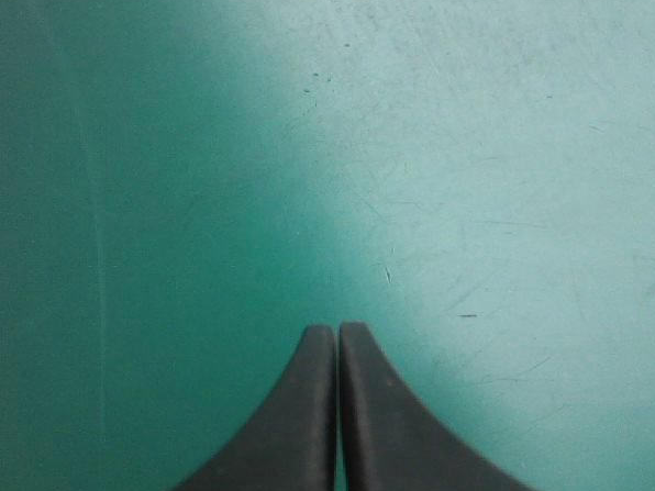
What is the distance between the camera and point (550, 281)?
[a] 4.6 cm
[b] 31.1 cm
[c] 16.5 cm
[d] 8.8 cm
[b] 31.1 cm
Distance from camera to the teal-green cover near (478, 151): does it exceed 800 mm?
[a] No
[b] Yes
[a] No
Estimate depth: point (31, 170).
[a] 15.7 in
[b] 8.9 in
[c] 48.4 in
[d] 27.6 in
[a] 15.7 in
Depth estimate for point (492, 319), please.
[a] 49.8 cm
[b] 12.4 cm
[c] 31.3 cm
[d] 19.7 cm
[c] 31.3 cm
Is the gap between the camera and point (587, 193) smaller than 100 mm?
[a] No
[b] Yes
[a] No
